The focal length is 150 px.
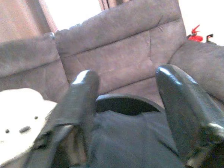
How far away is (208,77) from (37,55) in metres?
0.979

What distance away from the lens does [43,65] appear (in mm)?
978

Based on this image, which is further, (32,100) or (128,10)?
(128,10)

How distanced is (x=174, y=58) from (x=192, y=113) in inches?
39.89

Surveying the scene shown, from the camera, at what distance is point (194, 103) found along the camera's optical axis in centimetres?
6.1

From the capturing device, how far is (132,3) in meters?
0.983

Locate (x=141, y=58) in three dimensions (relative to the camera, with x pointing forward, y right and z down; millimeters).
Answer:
(991, 192, -164)

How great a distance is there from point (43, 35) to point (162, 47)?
2.668 ft

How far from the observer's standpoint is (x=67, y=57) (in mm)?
1000

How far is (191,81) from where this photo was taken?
77 millimetres

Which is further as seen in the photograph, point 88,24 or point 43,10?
point 43,10

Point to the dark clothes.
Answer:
[132,138]

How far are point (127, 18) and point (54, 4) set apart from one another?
0.634m

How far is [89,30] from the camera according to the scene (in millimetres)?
976

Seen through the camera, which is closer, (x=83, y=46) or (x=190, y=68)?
(x=190, y=68)

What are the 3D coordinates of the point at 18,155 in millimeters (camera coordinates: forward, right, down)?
(675, -423, 324)

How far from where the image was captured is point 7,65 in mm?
941

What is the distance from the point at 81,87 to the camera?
0.070 metres
